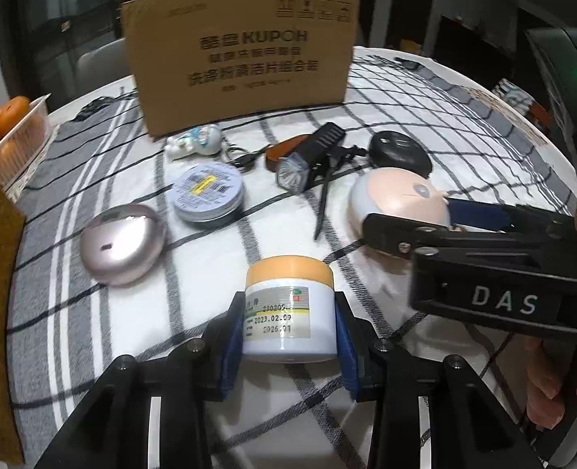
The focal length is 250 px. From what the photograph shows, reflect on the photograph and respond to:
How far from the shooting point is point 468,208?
13.9cm

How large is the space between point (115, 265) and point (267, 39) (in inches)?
8.79

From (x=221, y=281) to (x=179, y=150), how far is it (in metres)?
0.124

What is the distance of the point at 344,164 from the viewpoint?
20.1 cm

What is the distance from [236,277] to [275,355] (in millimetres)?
63

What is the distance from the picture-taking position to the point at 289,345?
81 millimetres

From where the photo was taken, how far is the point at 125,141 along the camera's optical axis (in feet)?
0.743

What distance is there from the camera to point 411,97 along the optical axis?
13.08 inches

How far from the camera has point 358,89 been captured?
0.324 m

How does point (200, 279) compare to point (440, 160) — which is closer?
point (200, 279)

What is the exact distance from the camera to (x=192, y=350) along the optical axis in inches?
2.83

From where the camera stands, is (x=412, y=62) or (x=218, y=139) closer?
(x=218, y=139)

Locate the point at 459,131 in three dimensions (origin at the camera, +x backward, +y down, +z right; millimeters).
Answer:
(-276, -149, 246)

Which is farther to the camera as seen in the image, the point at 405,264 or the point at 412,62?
the point at 412,62

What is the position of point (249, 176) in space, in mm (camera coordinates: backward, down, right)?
(-187, -44, -30)

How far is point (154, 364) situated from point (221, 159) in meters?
0.172

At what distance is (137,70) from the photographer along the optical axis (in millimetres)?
157

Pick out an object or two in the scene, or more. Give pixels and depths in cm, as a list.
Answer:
- orange lid [289, 270]: 9.5 cm
